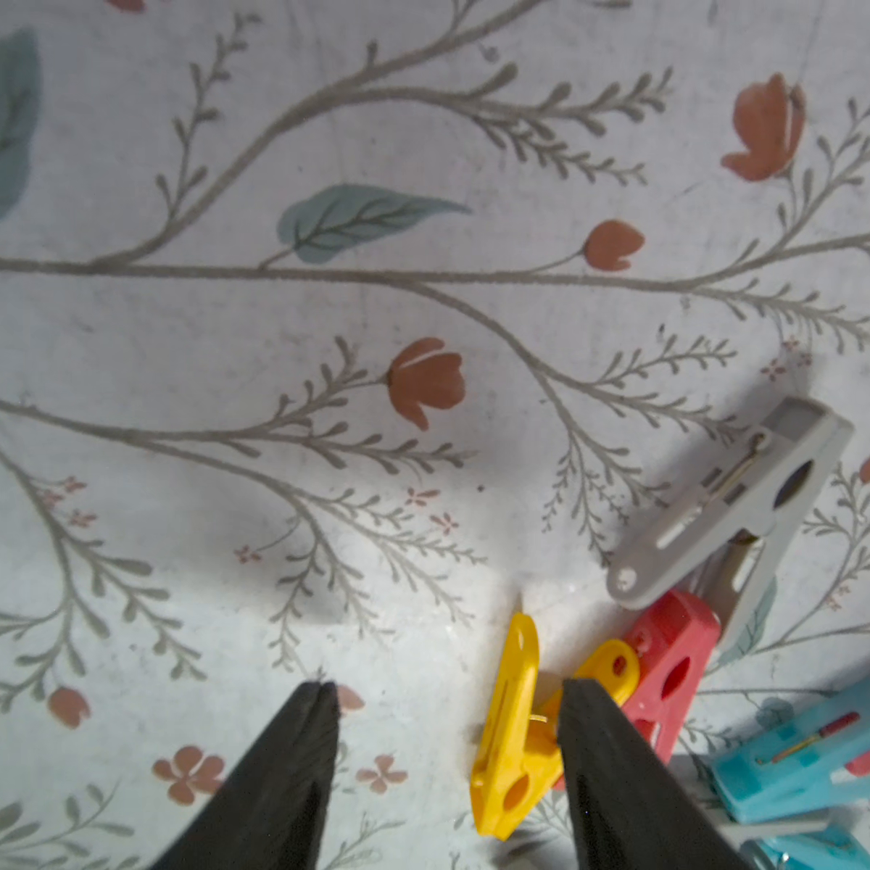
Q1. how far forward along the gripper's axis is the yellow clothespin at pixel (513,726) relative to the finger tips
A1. 0.5 cm.

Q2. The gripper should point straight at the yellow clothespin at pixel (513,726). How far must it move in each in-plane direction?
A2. Right 1.2 cm, down 1.4 cm.

